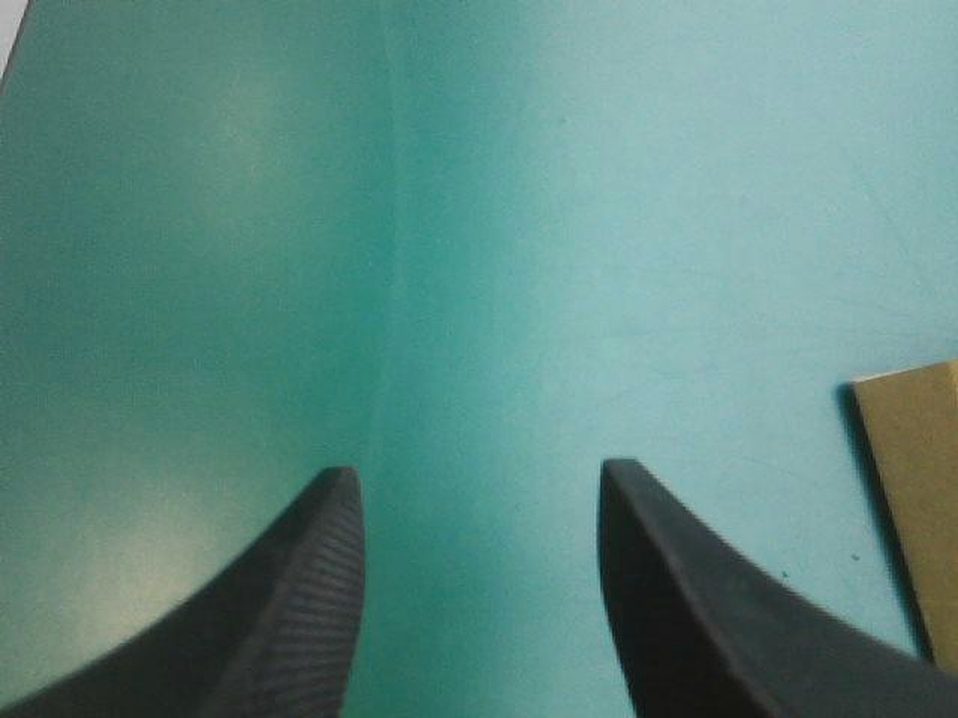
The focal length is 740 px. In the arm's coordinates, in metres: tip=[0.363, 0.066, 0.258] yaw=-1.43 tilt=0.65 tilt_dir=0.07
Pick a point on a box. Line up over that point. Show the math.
Box: at (916, 495)
Going straight down, the gripper lands at: (459, 530)
Gap right in the image ≈ 0.173 m
Gap up in the image ≈ 0.008 m
Image right, in the arm's axes = (cos(yaw), sin(yaw)) = (cos(-1.43), sin(-1.43)) = (0.140, -0.990)
Image up, in the arm's axes = (-sin(yaw), cos(yaw)) = (0.990, 0.140)
Move = gap right × image right + gap up × image up = 0.173 × (0.140, -0.990) + 0.008 × (0.990, 0.140) = (0.032, -0.170) m
New position = tip + move = (0.363, 0.066) + (0.032, -0.170) = (0.395, -0.104) m
Length of the move = √(0.032² + (-0.170)²) = 0.173 m
Already lined up (within 0.02 m)? 0.173 ≥ 0.02, so no
